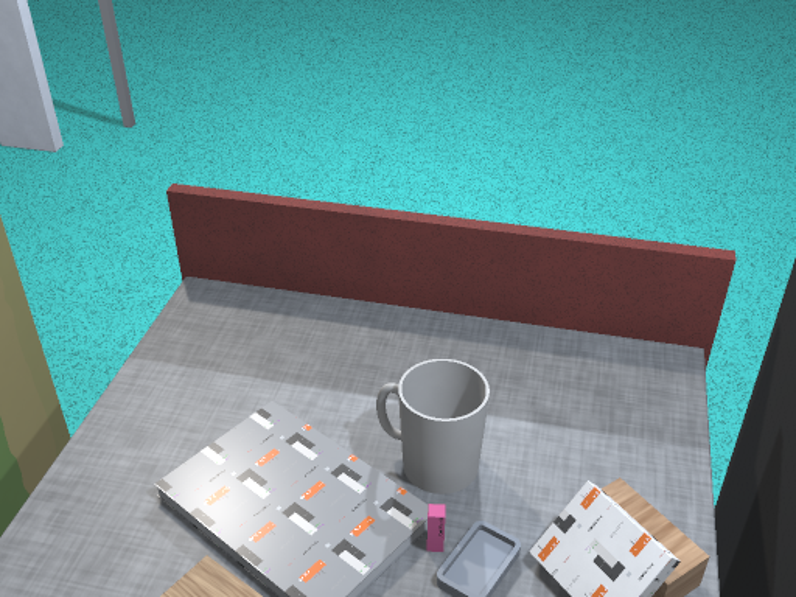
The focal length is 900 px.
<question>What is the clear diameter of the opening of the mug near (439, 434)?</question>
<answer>8.3 cm</answer>
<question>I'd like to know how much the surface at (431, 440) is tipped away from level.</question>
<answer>87°</answer>
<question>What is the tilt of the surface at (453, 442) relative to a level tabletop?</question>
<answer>87°</answer>
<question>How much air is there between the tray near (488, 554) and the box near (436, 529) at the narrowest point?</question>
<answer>1.1 cm</answer>
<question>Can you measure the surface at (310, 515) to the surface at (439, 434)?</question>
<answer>14.8 cm</answer>
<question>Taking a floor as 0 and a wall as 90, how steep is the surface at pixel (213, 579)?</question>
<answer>0°</answer>
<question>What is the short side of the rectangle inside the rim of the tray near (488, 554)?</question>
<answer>4.0 cm</answer>
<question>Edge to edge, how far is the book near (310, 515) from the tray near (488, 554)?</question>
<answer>3.6 cm</answer>
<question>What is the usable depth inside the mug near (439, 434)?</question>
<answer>10.5 cm</answer>
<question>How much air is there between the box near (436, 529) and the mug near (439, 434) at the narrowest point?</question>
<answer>5.3 cm</answer>
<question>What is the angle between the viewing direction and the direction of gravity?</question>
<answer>53°</answer>
